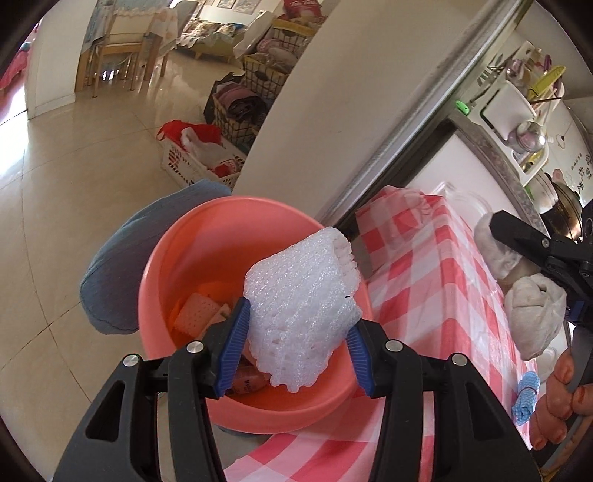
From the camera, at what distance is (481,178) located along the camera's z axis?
43.1cm

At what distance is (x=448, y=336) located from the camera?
154mm

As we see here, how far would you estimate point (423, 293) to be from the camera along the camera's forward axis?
249 mm

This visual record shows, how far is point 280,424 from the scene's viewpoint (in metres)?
0.114

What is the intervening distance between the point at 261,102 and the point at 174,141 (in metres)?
0.416

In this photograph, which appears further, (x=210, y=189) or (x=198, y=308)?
(x=198, y=308)

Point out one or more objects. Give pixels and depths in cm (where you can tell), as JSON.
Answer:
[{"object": "checked tablecloth", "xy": [437, 281], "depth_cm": 23.6}, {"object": "orange bucket", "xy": [178, 259]}, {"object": "white foam net", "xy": [302, 307]}]

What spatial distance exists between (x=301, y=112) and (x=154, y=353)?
396 millimetres

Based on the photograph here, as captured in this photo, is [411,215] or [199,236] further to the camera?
[411,215]

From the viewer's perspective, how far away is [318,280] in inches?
4.33

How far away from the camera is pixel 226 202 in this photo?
212mm

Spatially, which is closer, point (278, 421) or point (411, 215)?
point (278, 421)

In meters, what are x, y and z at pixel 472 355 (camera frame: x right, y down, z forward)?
(0.168, 0.106, 0.152)

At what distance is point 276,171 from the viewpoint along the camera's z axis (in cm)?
42.4

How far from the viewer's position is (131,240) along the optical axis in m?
0.173

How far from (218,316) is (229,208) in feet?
0.534

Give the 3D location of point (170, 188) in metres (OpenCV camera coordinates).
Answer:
(-0.540, -0.239, 0.839)

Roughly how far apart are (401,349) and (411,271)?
288 mm
